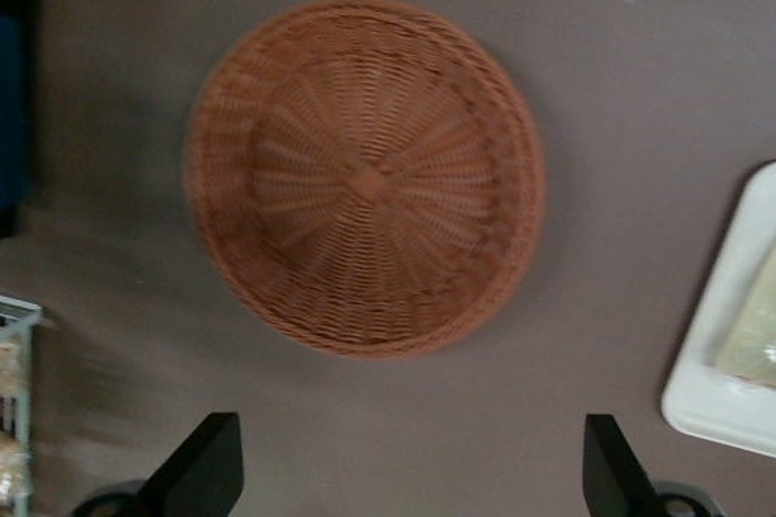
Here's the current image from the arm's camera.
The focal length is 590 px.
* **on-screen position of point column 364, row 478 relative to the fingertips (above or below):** below
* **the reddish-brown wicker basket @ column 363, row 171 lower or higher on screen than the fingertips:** higher
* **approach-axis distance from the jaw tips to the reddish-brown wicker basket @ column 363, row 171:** 35 centimetres
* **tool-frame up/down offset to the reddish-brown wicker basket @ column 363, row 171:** 5 centimetres up
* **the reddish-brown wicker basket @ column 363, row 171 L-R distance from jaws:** 7 centimetres to the left
